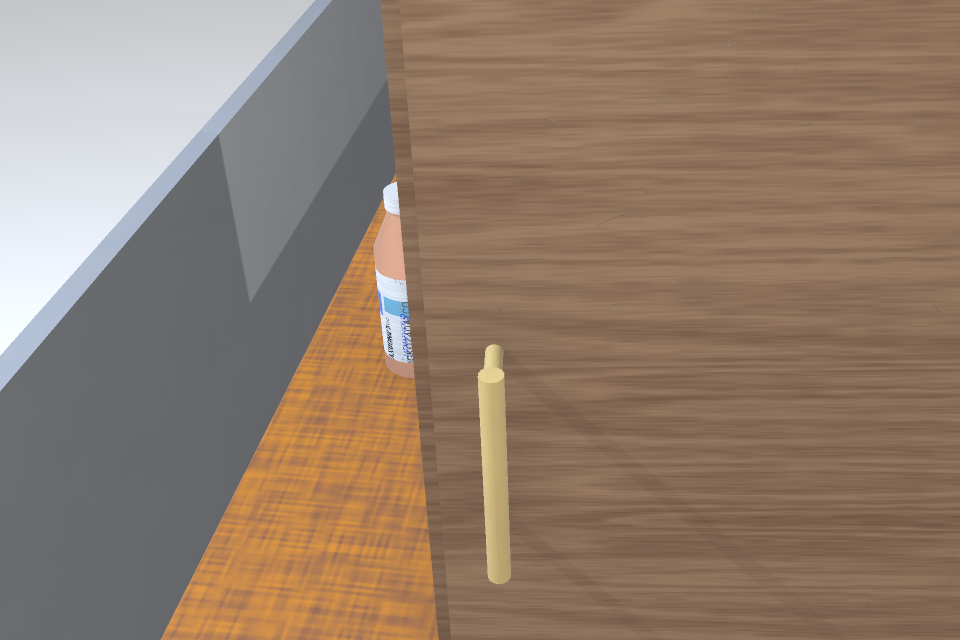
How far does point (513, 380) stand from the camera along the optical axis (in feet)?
1.598

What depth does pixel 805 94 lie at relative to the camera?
407 mm

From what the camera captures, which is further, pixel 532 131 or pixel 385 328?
pixel 385 328

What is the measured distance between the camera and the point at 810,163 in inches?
16.62

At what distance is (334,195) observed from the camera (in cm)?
134.4

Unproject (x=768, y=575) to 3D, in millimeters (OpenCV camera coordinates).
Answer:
(143, 127, 548)

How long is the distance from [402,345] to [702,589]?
38.7 centimetres

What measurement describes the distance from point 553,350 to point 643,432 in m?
0.061

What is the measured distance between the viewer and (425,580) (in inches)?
28.24

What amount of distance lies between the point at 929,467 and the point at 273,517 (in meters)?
0.445

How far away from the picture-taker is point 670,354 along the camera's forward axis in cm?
47.5

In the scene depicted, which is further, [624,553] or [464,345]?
[624,553]

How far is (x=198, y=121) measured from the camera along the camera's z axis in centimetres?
322.5

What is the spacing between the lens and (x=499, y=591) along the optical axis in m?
0.563

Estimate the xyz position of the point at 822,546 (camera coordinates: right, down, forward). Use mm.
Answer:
(166, 110, 535)

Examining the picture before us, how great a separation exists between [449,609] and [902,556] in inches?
8.93

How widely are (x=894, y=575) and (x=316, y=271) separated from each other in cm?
86.6

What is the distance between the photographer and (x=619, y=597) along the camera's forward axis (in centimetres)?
56.2

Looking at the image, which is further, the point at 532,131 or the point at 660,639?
the point at 660,639

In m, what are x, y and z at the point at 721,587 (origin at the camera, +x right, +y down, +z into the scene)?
(0.121, 0.134, 0.554)

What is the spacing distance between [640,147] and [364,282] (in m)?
0.626

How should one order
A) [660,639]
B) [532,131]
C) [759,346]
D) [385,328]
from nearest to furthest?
[532,131], [759,346], [660,639], [385,328]

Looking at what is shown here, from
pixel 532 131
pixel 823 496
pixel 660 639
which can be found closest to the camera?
pixel 532 131
